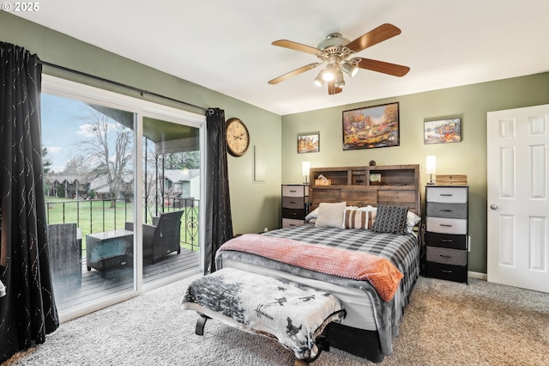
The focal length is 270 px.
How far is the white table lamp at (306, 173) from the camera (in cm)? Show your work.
Edge pixels: (305, 161), (305, 183)
Real span ≈ 38.7 cm
Apparent span = 183 - 161 = 22 px
Distance = focal length × real span / apparent span = 270 × 38.7 / 22 = 475.0 cm
